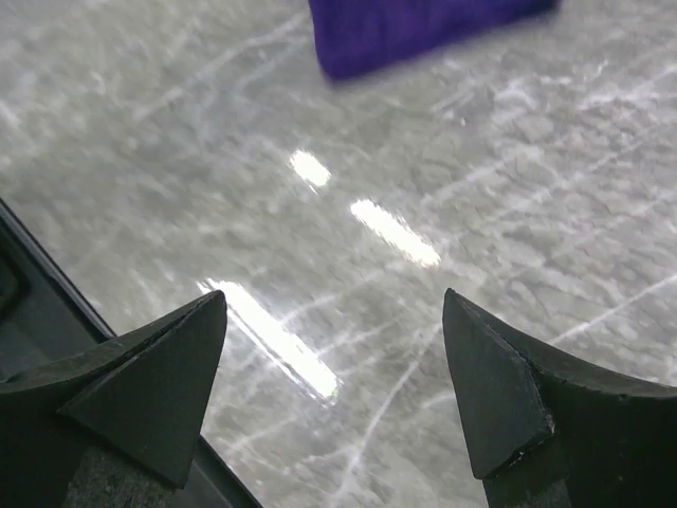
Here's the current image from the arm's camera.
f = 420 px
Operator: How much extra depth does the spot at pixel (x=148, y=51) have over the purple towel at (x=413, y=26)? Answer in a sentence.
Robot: Relative to the purple towel at (x=413, y=26), the spot at pixel (x=148, y=51) is further back by 0.048 m.
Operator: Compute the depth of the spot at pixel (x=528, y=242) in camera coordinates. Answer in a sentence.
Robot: The z-distance from the camera to the spot at pixel (x=528, y=242) is 0.238 m.
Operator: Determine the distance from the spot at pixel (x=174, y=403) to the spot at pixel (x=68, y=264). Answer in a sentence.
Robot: The actual distance between the spot at pixel (x=174, y=403) and the spot at pixel (x=68, y=264) is close to 0.255 m.
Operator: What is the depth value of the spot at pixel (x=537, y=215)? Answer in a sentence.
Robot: Along the camera's viewing axis, the spot at pixel (x=537, y=215) is 0.241 m out.
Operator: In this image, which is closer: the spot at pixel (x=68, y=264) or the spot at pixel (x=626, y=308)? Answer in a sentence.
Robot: Measured from the camera, the closer of the spot at pixel (x=68, y=264) and the spot at pixel (x=626, y=308) is the spot at pixel (x=626, y=308).
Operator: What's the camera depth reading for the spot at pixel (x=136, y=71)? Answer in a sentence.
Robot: Seen from the camera, the spot at pixel (x=136, y=71) lies at a depth of 0.331 m.
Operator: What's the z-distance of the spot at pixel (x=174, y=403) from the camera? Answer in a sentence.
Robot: The distance from the camera to the spot at pixel (x=174, y=403) comes out to 0.106 m.
